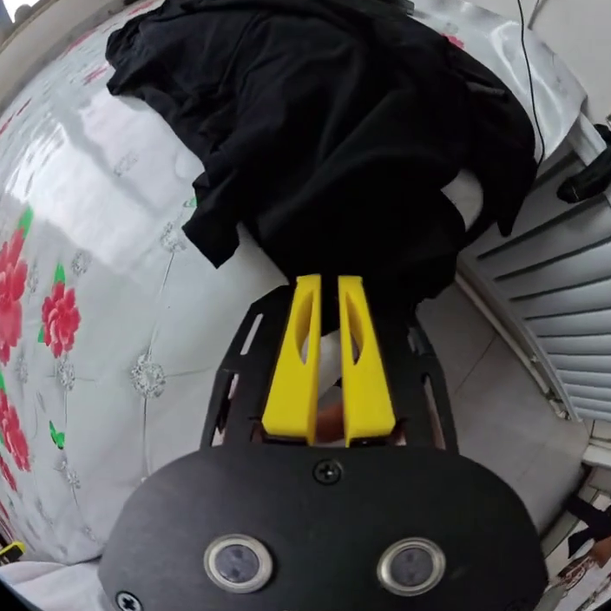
Question: If I drew a straight line from the point at (240, 405) to the point at (358, 469), how long would it be (cm)? Number only.
Answer: 3.8

Question: How far into the scene is the point at (380, 491), counting from the camera (cm)? Number only.
Answer: 4.2

Question: Estimate how far from the lens the point at (358, 469) is. [cm] Number only.
Answer: 4.7

Question: Checking: how far is the point at (301, 475) from my camera right now (cm)? Number only.
Answer: 4.7

